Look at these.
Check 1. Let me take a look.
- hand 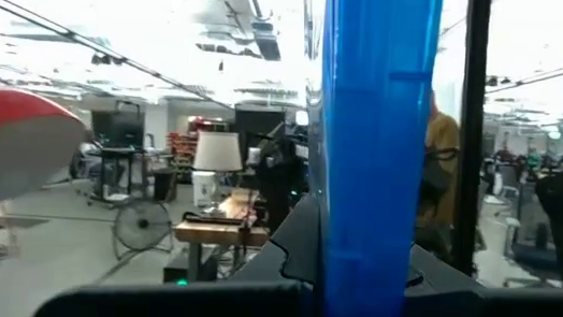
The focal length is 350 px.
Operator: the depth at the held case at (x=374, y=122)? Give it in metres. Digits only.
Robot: 0.05
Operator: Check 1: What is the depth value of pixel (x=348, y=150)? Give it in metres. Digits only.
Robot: 0.05
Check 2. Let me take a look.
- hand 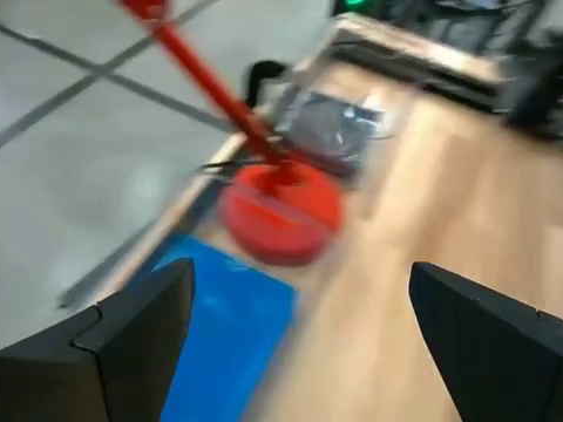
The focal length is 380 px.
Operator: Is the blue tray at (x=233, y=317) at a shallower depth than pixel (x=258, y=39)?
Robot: Yep.
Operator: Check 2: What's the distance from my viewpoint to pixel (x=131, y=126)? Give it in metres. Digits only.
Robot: 1.76
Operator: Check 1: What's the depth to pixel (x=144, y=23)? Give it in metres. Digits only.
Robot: 4.69
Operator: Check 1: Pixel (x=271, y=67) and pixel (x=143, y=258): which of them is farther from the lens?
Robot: pixel (x=271, y=67)
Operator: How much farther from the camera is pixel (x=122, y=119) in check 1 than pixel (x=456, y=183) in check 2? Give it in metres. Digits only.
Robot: 4.58
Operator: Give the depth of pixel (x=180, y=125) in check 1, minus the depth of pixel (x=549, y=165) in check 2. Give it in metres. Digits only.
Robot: 4.64
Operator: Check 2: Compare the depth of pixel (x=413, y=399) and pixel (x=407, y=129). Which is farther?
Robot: pixel (x=407, y=129)
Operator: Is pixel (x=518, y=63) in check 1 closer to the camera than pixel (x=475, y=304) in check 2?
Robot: Nope.
